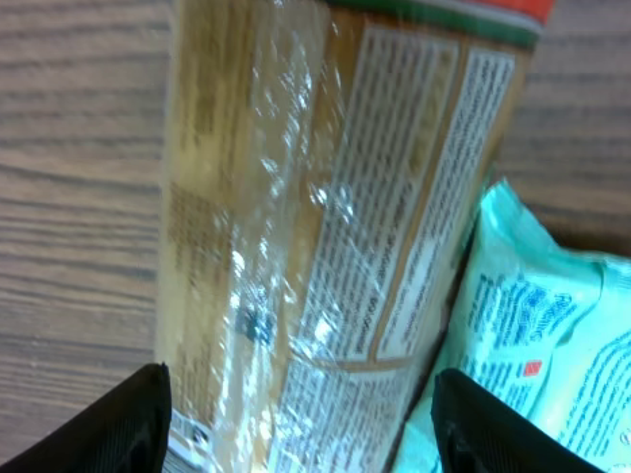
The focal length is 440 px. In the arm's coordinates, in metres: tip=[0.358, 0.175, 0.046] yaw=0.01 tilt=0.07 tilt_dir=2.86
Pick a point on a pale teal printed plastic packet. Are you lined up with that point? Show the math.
Pale teal printed plastic packet: at (596, 335)
Going straight down, the gripper lands at: (309, 346)
Gap right in the image ≈ 0.074 m
Gap up in the image ≈ -0.001 m
Image right, in the arm's axes = (cos(yaw), sin(yaw)) = (cos(0.01), sin(0.01)) = (1.000, 0.010)
Image up, in the arm's axes = (-sin(yaw), cos(yaw)) = (-0.010, 1.000)
Move = gap right × image right + gap up × image up = 0.074 × (1.000, 0.010) + (-0.001) × (-0.010, 1.000) = (0.074, 0.000) m
Target = tip + move = (0.358, 0.175) + (0.074, 0.000) = (0.432, 0.175) m
Length of the move = √(0.074² + 0.000²) = 0.074 m
Lined up (within 0.02 m)? 0.074 ≥ 0.02, so no
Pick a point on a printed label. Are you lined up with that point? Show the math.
Printed label: at (491, 65)
Going straight down, the gripper lands at: (309, 346)
Gap right in the image ≈ 0.035 m
Gap up in the image ≈ 0.065 m
Image right, in the arm's axes = (cos(yaw), sin(yaw)) = (cos(0.01), sin(0.01)) = (1.000, 0.010)
Image up, in the arm's axes = (-sin(yaw), cos(yaw)) = (-0.010, 1.000)
Move = gap right × image right + gap up × image up = 0.035 × (1.000, 0.010) + 0.065 × (-0.010, 1.000) = (0.034, 0.065) m
Target = tip + move = (0.358, 0.175) + (0.034, 0.065) = (0.392, 0.240) m
Length of the move = √(0.034² + 0.065²) = 0.073 m
Lined up (within 0.02 m)? 0.073 ≥ 0.02, so no
